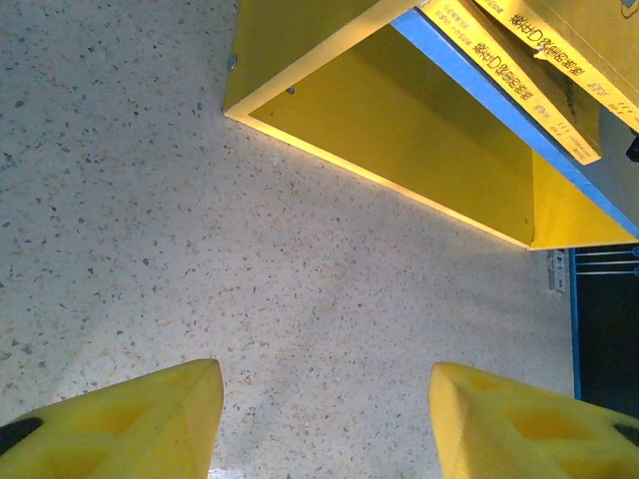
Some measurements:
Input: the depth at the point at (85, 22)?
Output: 20.9 centimeters
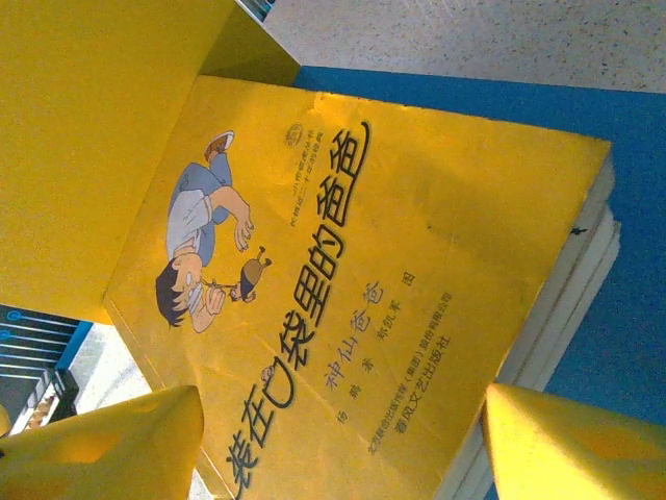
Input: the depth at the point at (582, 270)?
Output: 10.1 centimeters
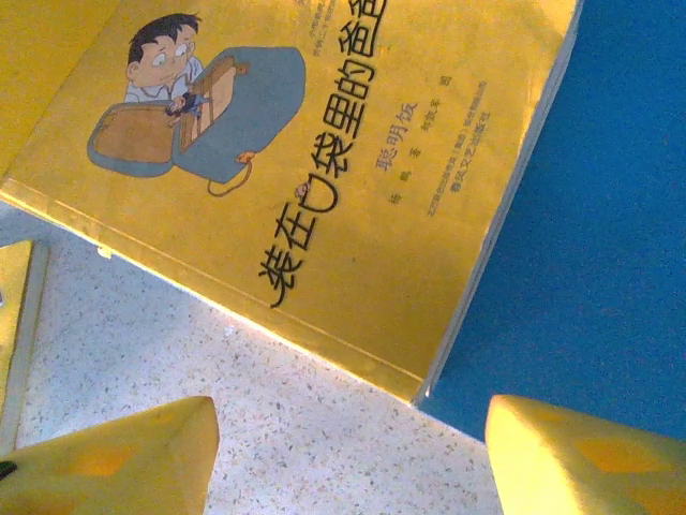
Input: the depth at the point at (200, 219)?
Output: 15.5 centimeters
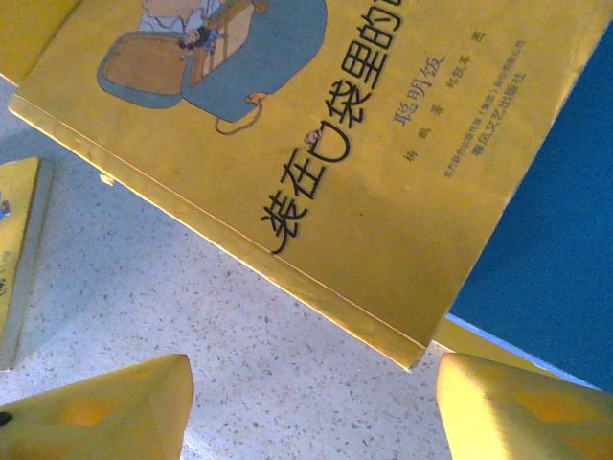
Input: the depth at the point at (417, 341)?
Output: 10.3 centimeters
